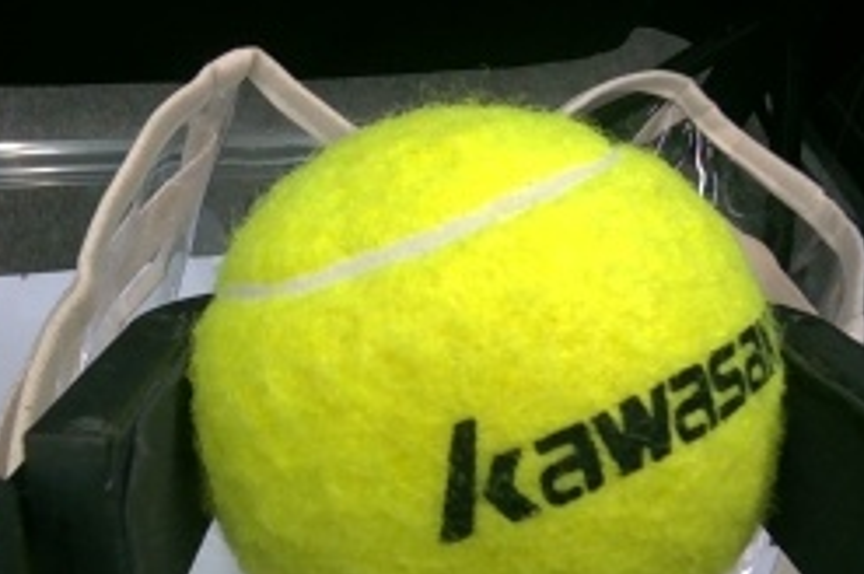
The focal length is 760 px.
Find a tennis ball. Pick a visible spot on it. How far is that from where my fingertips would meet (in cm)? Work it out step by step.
Where the fingertips would meet: pixel (467, 358), depth ≈ 11.2 cm
Tennis ball: pixel (487, 379), depth ≈ 6.6 cm
Ahead = object depth - fingertip depth = 6.6 - 11.2 = -4.6 cm
Right of the fingertips ≈ -0.2 cm
Down from the fingertips ≈ -0.2 cm
Total distance = √(ahead² + right² + down²) = √((-4.6)² + (-0.2)² + (-0.2)²) = 4.6 cm
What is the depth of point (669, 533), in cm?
7.1
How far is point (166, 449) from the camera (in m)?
0.078
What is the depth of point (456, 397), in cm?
6.7
